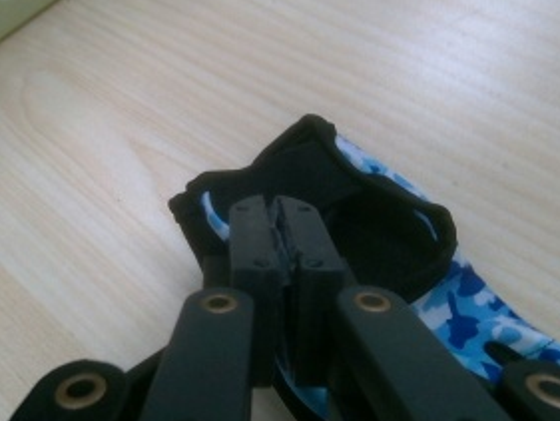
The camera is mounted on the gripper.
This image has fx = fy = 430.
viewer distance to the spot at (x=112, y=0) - 22.0 cm
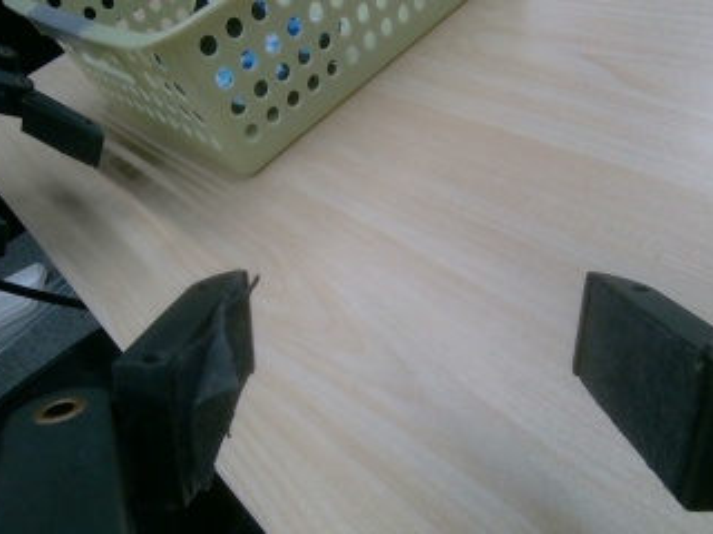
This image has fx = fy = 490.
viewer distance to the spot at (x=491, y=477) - 13.8 cm
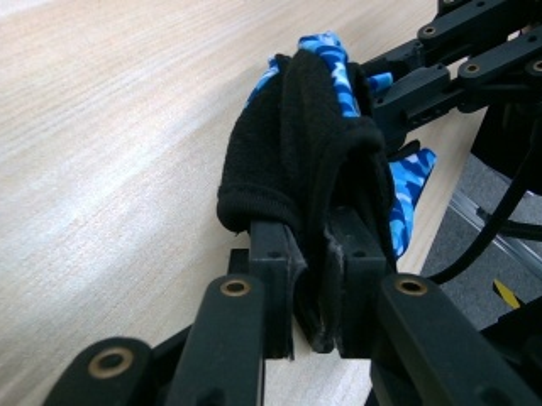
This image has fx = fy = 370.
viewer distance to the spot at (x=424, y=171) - 14.6 cm
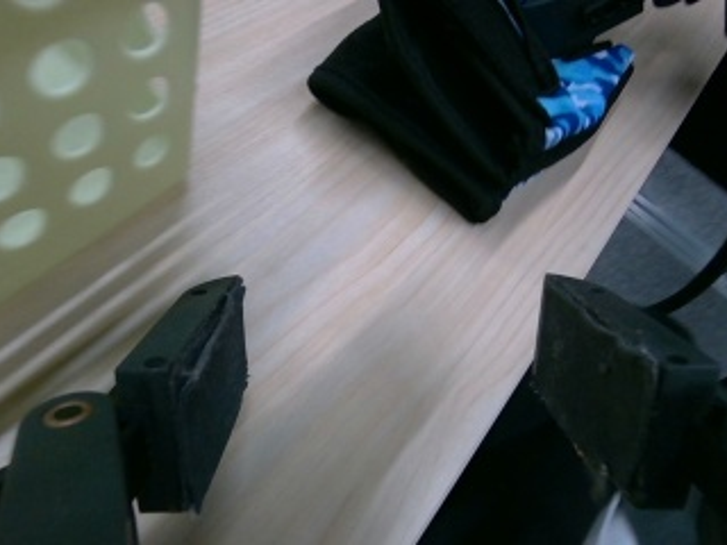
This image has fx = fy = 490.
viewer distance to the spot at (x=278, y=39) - 16.6 cm
